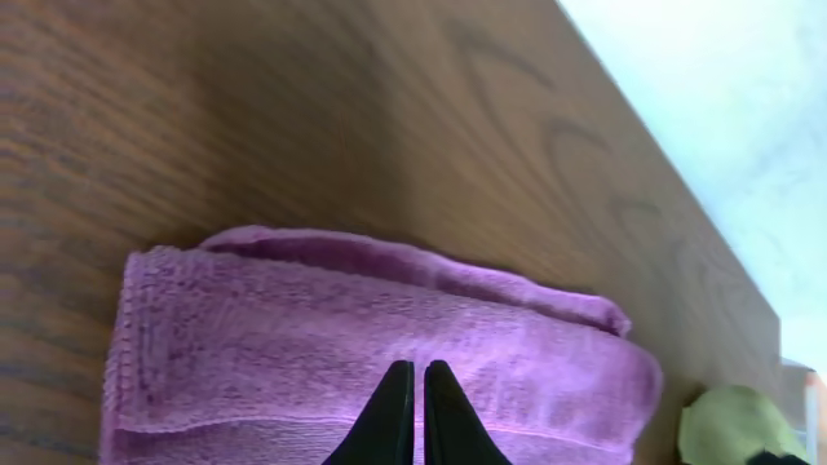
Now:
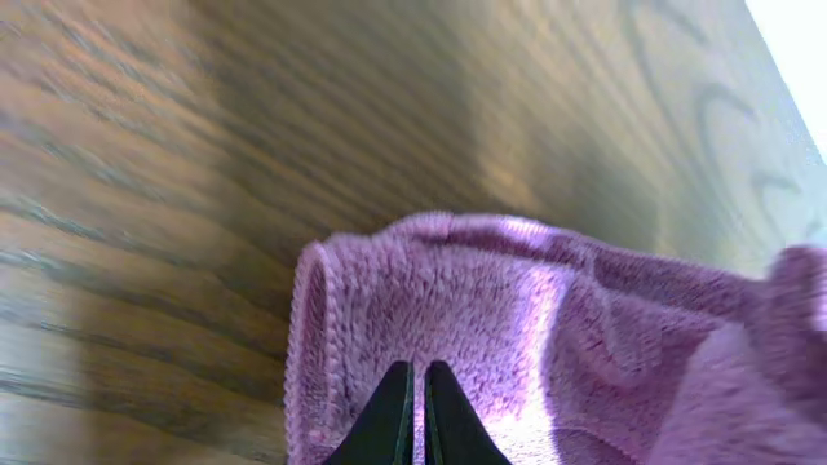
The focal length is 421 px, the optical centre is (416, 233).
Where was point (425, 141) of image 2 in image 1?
[250, 164]
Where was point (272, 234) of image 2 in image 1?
[81, 241]
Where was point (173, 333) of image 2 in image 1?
out of view
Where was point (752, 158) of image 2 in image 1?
[608, 184]
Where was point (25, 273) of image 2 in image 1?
out of view
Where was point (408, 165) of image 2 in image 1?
[231, 184]
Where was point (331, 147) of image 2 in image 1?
[148, 167]
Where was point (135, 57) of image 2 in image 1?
out of view
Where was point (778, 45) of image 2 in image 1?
[625, 90]
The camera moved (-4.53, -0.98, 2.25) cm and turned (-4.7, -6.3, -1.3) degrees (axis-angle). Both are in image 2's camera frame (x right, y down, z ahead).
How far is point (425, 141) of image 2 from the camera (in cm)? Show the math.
In image 1: (250, 164)
Lens distortion: small
Without the rotation = (250, 164) rotated by (4.7, 6.3, 1.3) degrees = (301, 128)
Parallax in x = 301 - 425 = -124 px
Pixels from centre = 301 - 416 = -115 px
Depth = (focal length * move right - pixels from centre * move ahead) / parallax = (421 * (-4.53) - (-115) * 2.25) / (-124) = (-1907.13 - (-258.75)) / (-124) = -1648.38 / (-124) = 13.3 cm
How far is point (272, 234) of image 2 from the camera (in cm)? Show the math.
In image 1: (81, 241)
Lens distortion: small
Without the rotation = (81, 241) rotated by (4.7, 6.3, 1.3) degrees = (150, 201)
Parallax in x = 150 - 272 = -122 px
Pixels from centre = 150 - 416 = -266 px
Depth = (focal length * move right - pixels from centre * move ahead) / parallax = (421 * (-4.53) - (-266) * 2.25) / (-122) = (-1907.13 - (-598.5)) / (-122) = -1308.63 / (-122) = 10.7 cm
